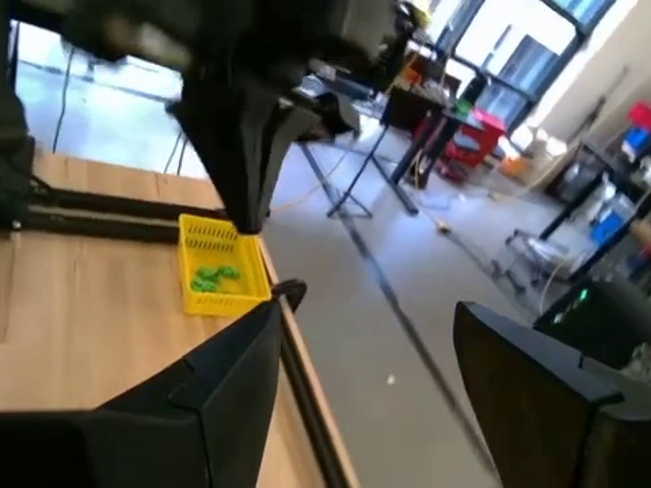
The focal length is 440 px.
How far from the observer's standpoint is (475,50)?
438.1cm

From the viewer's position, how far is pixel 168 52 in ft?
0.672

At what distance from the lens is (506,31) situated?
13.929ft

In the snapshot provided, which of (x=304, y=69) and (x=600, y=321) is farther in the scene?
(x=600, y=321)

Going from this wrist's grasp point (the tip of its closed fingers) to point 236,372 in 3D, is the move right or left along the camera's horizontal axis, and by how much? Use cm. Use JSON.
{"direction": "left", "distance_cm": 2.7}

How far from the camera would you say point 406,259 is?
8.988 feet

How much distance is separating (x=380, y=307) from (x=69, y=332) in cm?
187.1

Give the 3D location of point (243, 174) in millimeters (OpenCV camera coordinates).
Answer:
(-43, -36, 230)

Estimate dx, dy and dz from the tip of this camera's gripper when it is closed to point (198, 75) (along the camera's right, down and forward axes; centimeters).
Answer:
(-7.4, -10.1, 10.6)

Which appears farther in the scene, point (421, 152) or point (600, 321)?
point (421, 152)

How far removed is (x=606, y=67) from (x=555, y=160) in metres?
1.020

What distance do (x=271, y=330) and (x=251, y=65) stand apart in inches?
6.96

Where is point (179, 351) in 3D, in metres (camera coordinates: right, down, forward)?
(-0.177, 0.131, 0.535)

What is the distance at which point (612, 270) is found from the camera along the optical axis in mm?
2591

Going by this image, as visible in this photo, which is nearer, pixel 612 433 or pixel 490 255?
pixel 612 433

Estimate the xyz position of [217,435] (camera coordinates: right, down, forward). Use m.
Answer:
(-0.016, 0.028, 0.063)

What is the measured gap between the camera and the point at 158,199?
72.1cm

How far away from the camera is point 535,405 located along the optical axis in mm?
71

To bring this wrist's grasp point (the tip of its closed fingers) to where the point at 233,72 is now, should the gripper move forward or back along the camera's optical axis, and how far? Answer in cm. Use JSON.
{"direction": "forward", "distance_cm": 10.6}

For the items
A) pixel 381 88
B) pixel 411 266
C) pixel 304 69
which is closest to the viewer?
pixel 304 69

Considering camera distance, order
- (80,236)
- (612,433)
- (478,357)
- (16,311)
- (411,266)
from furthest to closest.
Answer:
(411,266)
(80,236)
(16,311)
(478,357)
(612,433)

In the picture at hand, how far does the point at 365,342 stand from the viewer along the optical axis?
1.999m

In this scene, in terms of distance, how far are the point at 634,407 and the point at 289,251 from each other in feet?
7.286

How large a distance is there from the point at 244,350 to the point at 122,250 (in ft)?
1.966

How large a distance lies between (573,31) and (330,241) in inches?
136.25

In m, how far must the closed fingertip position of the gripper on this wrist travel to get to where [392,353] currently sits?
2.004

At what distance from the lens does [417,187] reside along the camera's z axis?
3.701 meters
